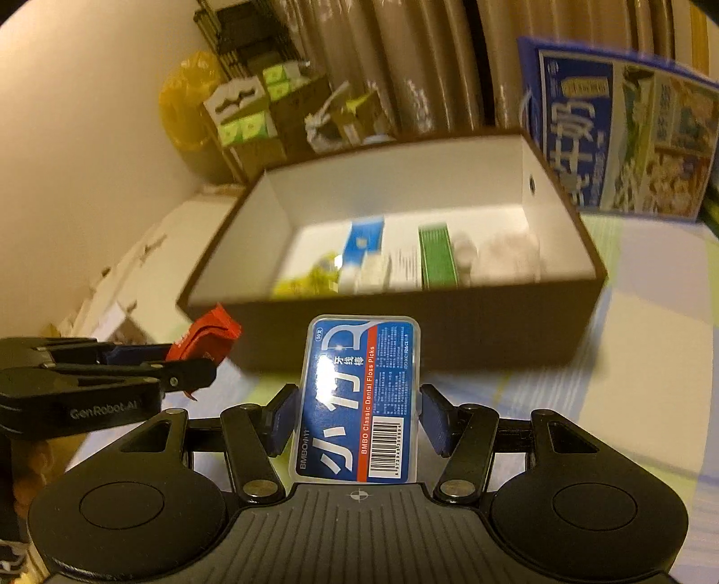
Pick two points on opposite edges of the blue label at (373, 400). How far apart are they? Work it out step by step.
Real size ~ 4.4 cm
Endpoints: (303, 397), (412, 402)
Apparent size = sqrt((412 - 303)**2 + (402 - 397)**2) = 109 px
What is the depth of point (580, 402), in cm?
23.8
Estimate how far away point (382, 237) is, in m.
0.436
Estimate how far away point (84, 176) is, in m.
1.077
